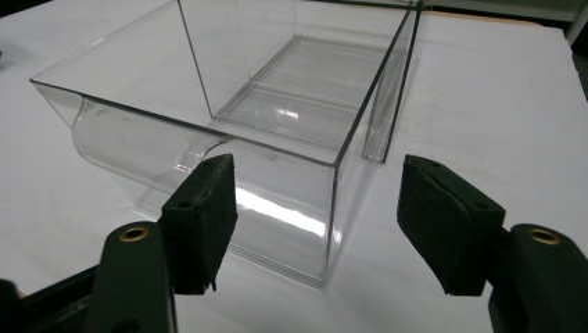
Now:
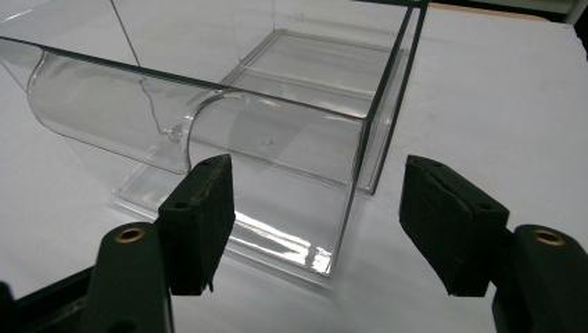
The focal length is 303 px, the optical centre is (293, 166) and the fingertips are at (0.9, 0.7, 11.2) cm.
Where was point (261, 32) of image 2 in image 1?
[282, 39]
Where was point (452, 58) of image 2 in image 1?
[452, 58]
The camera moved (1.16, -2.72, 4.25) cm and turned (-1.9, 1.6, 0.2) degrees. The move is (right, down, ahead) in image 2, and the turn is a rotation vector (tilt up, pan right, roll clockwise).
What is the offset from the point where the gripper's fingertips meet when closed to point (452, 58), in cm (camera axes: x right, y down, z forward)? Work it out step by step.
In image 1: (452, 58)
Lens distortion: small, but the shift is too small to rely on once the turn is undone
Depth by eye ≈ 29.7 cm
Right of the camera ≈ 15.8 cm
Down from the camera ≈ -10.6 cm
Offset = (right, down, depth) − fingertips = (15.8, -10.6, 29.7) − (0.9, 0.7, 11.2) = (14.9, -11.3, 18.5) cm
Would closing now pinch that exact spot? no
